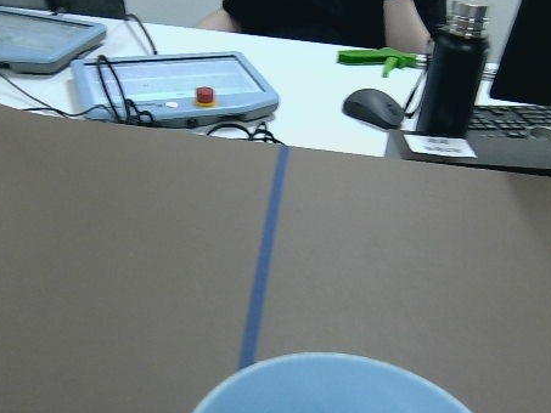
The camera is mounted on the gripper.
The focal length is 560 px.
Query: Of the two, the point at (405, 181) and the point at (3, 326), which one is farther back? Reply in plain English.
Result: It's the point at (405, 181).
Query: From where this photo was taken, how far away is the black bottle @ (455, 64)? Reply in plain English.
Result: The depth is 68.7 centimeters.
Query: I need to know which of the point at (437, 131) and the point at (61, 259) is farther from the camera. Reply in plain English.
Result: I'd go with the point at (437, 131).
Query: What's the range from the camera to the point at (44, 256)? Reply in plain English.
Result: The point at (44, 256) sits about 42.4 centimeters away.
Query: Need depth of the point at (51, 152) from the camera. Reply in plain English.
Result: Looks like 55.1 centimeters.
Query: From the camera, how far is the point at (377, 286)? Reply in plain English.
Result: The camera is 42.7 centimeters from the point at (377, 286).
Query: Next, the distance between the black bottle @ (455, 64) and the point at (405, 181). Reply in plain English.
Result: The distance is about 21.3 centimeters.
